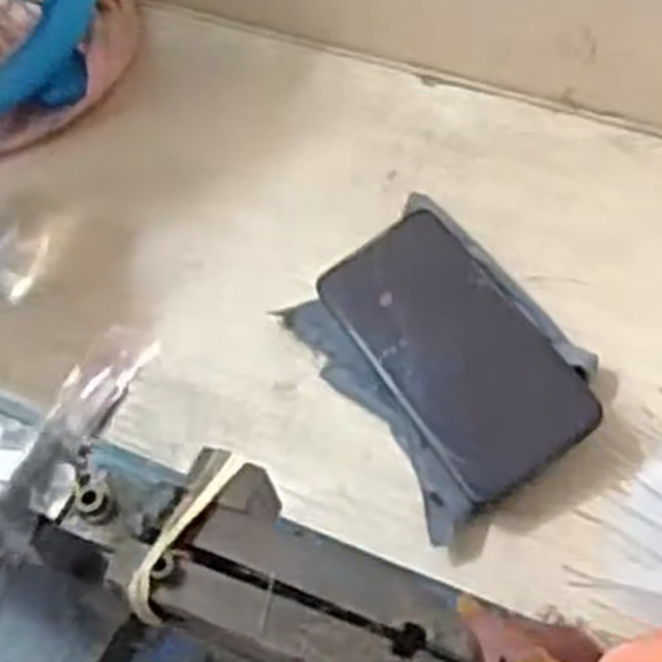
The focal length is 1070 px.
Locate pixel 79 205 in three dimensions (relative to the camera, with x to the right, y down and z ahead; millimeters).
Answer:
(-149, -76, 656)

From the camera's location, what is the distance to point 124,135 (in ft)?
2.256

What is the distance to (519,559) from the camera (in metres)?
0.508

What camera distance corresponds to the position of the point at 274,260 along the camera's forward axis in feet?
2.038

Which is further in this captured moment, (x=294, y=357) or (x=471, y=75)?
(x=471, y=75)

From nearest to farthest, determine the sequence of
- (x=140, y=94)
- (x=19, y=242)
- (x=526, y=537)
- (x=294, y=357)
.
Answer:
(x=526, y=537) → (x=294, y=357) → (x=19, y=242) → (x=140, y=94)

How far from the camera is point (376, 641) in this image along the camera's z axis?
0.329m

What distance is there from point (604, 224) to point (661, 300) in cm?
5.7

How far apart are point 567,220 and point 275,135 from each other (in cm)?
19.3

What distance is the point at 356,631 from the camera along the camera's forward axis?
1.091 ft

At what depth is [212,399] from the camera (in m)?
0.580

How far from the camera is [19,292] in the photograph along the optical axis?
0.640 metres

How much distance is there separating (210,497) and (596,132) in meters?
0.375

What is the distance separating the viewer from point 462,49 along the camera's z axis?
2.158ft

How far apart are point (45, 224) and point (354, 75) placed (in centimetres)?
21.2

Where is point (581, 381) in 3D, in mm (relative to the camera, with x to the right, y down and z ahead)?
(121, 24, 515)

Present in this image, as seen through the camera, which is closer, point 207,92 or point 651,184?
point 651,184

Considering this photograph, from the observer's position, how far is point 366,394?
1.819ft

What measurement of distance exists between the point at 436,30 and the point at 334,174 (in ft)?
0.380

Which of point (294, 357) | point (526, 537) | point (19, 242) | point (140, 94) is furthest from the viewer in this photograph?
point (140, 94)

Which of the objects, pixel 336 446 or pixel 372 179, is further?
pixel 372 179

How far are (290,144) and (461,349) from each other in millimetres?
198

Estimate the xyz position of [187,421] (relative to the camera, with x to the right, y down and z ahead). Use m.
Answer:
(-0.072, 0.045, 0.570)
